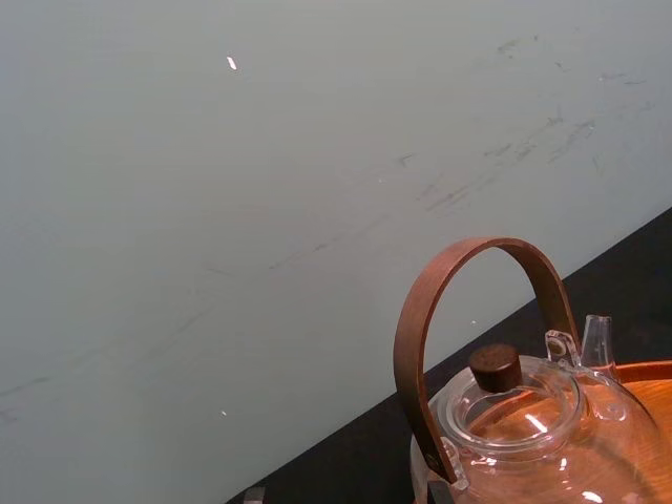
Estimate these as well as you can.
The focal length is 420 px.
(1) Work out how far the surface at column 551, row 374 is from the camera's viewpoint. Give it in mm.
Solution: Roughly 218 mm.
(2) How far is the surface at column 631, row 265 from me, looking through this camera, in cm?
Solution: Roughly 47.0 cm.
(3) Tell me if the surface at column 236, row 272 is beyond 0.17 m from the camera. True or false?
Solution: True.
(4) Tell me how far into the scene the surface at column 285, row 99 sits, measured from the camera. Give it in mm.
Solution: Roughly 374 mm.
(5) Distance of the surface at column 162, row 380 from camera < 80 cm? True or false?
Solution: True.
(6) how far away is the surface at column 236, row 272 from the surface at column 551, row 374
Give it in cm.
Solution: Roughly 26.5 cm.
